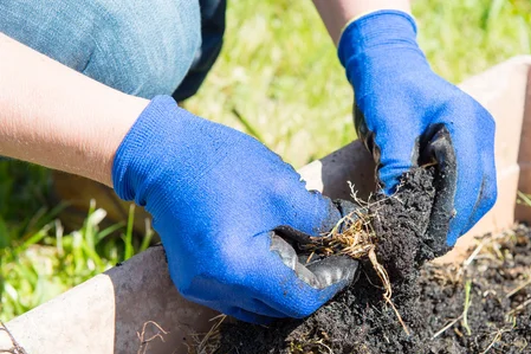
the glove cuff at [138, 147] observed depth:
81.0 cm
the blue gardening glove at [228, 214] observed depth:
80.2 cm
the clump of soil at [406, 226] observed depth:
84.4 cm
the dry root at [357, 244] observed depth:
83.5 cm
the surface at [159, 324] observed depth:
87.6 cm
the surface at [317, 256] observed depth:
84.7 cm
